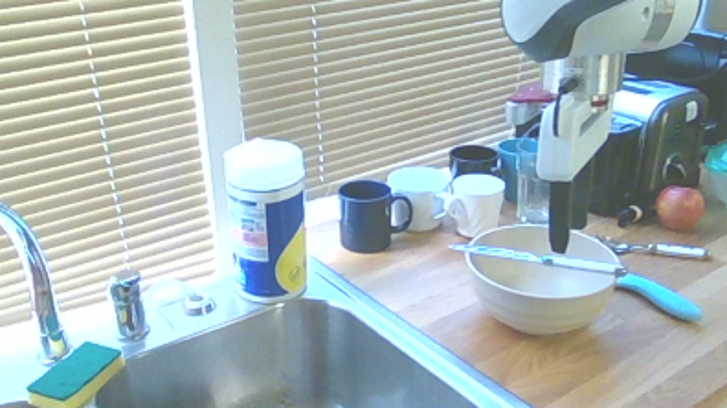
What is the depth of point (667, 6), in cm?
64.6
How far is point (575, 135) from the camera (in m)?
0.737
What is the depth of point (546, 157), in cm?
74.4
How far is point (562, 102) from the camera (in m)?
0.735
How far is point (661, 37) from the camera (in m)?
0.666
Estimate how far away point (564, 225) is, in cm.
80.1
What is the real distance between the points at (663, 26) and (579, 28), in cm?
9.0
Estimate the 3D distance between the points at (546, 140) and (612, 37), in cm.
12.5
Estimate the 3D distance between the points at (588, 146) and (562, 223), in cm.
8.8
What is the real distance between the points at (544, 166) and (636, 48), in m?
0.141
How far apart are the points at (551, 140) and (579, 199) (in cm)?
17.3
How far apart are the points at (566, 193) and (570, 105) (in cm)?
10.2
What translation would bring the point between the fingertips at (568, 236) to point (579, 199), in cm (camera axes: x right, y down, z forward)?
2.1, -4.3, 2.1
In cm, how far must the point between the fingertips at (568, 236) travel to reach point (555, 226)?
5.9
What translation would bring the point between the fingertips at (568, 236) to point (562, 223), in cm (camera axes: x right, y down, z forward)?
-2.7, -1.7, -5.5
